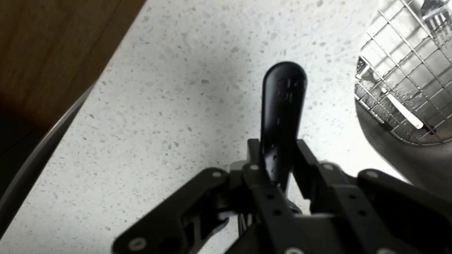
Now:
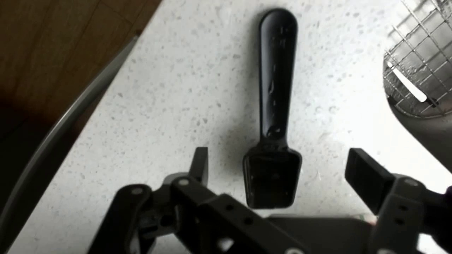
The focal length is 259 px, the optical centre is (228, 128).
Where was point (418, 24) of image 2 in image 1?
[411, 50]
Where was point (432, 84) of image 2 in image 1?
[428, 110]
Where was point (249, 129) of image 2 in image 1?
[221, 154]
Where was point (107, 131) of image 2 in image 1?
[79, 152]
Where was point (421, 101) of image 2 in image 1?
[418, 127]
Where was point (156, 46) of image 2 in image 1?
[125, 71]
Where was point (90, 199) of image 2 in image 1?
[63, 218]
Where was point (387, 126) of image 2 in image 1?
[364, 157]
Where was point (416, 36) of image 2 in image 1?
[410, 62]
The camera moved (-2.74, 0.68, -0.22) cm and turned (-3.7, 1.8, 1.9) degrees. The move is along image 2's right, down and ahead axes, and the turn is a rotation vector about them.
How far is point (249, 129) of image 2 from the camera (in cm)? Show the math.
Match in image 1: (221, 154)
Lens distortion: small
Without the rotation = (221, 154) rotated by (3.7, -1.8, -1.9) degrees = (213, 138)
Shift in x = 213 - 249 = -36 px
Pixels from centre = 213 - 228 = -15 px
Depth = (focal length · move right - pixels from centre · move ahead) / shift = (259 · (-2.74) - (-15) · (-0.22)) / (-36) = (-709.66 - 3.3) / (-36) = -712.96 / (-36) = 19.8 cm
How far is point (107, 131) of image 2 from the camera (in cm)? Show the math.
Match in image 1: (79, 152)
Lens distortion: small
Without the rotation = (79, 152) rotated by (3.7, -1.8, -1.9) degrees = (69, 141)
Shift in x = 69 - 107 = -38 px
Pixels from centre = 69 - 228 = -159 px
Depth = (focal length · move right - pixels from centre · move ahead) / shift = (259 · (-2.74) - (-159) · (-0.22)) / (-38) = (-709.66 - 34.98) / (-38) = -744.64 / (-38) = 19.6 cm
